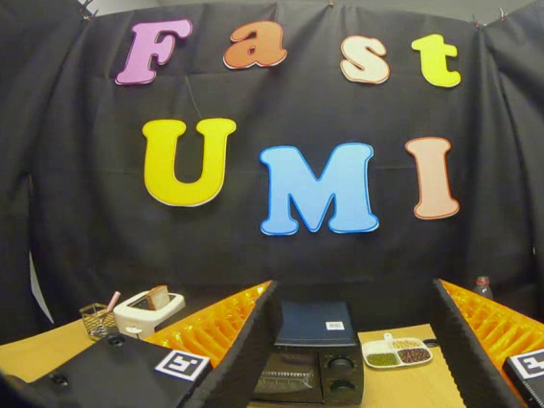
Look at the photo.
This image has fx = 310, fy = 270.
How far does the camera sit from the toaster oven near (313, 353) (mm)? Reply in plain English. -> Estimated at 420 mm.
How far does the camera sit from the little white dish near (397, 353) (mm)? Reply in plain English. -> Estimated at 602 mm.
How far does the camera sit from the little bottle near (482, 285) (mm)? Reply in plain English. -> Estimated at 565 mm.
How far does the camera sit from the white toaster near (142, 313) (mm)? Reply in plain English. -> Estimated at 593 mm.
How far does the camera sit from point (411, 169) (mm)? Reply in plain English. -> Estimated at 916 mm.
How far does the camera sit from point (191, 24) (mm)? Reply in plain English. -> Estimated at 1077 mm.
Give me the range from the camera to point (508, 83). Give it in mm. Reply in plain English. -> Looks like 822 mm.
